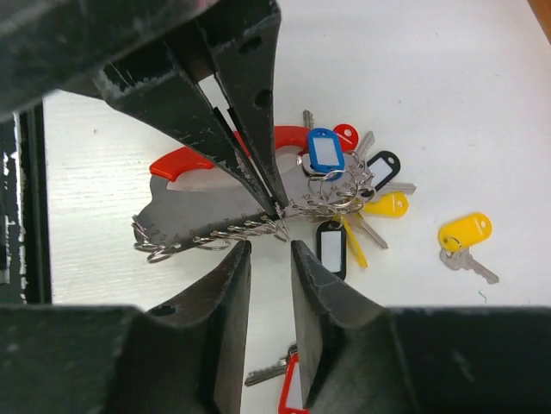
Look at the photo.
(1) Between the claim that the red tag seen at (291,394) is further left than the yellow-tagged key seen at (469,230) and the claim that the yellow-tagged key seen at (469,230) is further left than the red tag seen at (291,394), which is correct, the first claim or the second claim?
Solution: the first claim
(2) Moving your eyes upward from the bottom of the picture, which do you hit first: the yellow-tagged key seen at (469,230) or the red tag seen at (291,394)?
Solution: the red tag
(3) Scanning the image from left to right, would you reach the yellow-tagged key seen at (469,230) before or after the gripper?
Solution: after
